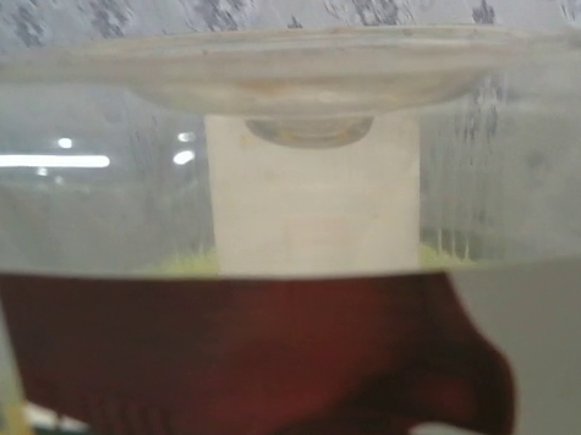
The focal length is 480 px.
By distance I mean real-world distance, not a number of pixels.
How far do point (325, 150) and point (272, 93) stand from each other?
0.120 feet

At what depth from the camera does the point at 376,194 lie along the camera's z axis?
0.077 metres

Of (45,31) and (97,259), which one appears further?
(45,31)

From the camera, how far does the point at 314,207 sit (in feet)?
0.255

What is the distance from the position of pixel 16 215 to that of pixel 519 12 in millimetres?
232

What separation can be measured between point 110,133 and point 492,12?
203 mm

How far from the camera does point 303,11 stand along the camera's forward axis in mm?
288

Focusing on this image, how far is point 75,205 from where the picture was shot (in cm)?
12.1

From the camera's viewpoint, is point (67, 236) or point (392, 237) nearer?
point (392, 237)

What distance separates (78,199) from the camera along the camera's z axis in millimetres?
121

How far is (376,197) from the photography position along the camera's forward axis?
0.077 meters

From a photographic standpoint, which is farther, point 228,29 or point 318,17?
point 228,29

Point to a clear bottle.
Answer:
[322, 365]

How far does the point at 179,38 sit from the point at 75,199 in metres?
0.265

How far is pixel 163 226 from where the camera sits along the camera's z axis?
0.113m

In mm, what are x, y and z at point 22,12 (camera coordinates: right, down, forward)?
(-242, -185, 436)

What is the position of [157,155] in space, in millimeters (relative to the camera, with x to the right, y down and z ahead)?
(-31, -15, 113)

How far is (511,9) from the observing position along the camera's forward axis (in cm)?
22.6
